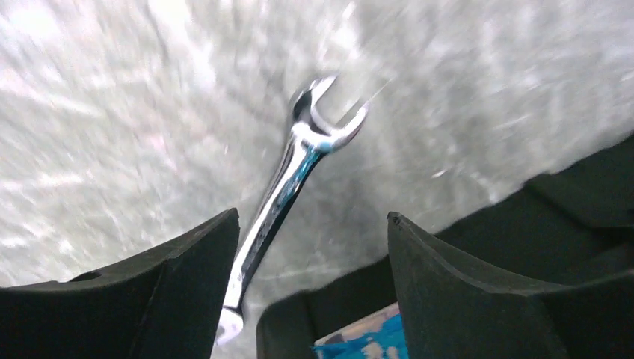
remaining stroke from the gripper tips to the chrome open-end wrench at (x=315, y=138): 2.3 in
